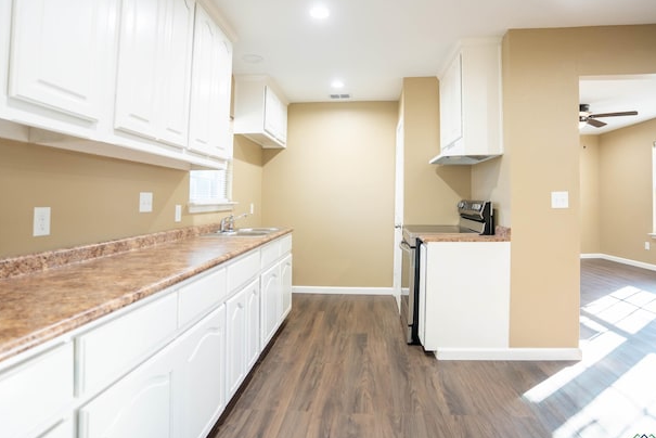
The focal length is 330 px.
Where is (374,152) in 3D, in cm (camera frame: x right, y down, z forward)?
(60, -85, 425)

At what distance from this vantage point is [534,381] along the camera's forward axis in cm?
221

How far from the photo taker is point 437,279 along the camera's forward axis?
99.9 inches

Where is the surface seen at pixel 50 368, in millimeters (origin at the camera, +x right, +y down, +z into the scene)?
(-611, 328, 712)

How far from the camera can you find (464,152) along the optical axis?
8.97 feet

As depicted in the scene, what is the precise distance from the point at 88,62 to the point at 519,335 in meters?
3.08

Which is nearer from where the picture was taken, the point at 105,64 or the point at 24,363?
the point at 24,363

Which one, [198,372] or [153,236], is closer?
[198,372]

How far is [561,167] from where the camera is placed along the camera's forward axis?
251 centimetres

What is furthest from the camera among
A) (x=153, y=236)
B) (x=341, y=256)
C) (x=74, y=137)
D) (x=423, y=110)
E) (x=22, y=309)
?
(x=341, y=256)

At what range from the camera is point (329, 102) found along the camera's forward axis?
14.0ft

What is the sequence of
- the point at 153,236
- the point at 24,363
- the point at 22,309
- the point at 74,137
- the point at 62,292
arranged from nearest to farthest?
1. the point at 24,363
2. the point at 22,309
3. the point at 62,292
4. the point at 74,137
5. the point at 153,236

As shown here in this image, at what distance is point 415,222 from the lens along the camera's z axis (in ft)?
11.5

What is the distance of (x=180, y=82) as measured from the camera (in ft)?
5.92

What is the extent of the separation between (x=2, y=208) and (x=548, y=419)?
271 cm

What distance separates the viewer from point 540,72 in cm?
252

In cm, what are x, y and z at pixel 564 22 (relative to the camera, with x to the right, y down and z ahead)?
(171, -142, 243)

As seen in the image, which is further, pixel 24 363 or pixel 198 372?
pixel 198 372

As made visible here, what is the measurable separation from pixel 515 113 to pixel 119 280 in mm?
2751

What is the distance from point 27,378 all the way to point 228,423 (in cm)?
132

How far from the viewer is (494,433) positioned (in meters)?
1.70

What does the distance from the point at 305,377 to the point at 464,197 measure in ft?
7.90

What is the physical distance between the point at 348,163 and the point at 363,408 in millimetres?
2992
